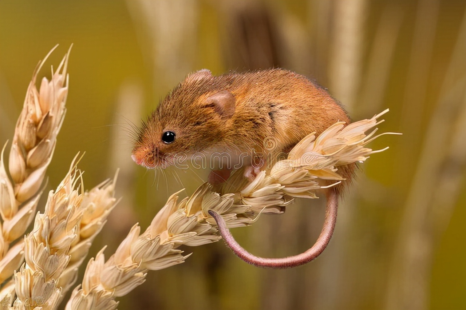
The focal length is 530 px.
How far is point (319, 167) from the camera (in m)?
0.114
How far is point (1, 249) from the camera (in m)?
0.119
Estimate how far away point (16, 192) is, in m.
0.124
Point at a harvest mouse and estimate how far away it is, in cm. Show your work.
Pixel: (236, 119)
Edge pixels: (139, 134), (336, 102)
Apparent span = √((336 - 139)² + (134 - 102)²) = 200 px
True span ≈ 5.0 cm
Distance from the camera = focal length · true span / apparent span = 530 · 5.0 / 200 = 13.2 cm
